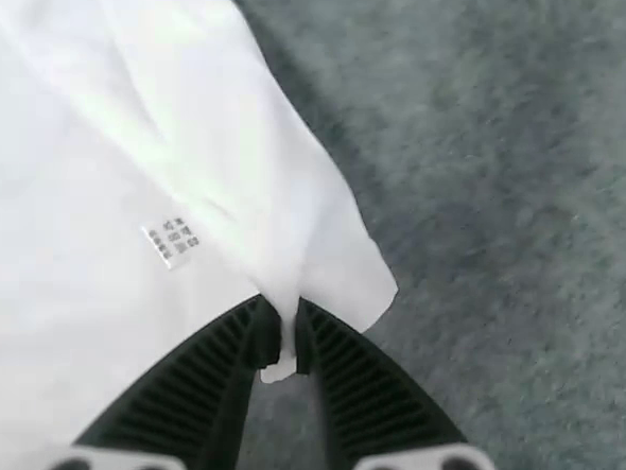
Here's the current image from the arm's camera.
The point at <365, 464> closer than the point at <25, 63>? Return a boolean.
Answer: True
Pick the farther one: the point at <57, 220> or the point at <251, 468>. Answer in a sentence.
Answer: Comparing the point at <57, 220> with the point at <251, 468>, the object at greater depth is the point at <251, 468>.
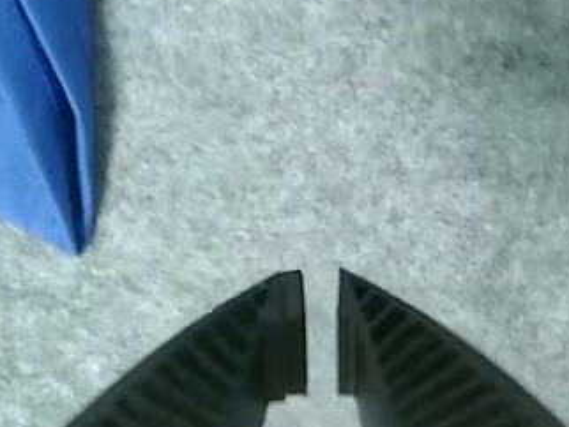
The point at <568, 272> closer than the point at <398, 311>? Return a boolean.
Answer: False
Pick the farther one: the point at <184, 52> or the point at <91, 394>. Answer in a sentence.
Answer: Comparing the point at <184, 52> with the point at <91, 394>, the object at greater depth is the point at <91, 394>.
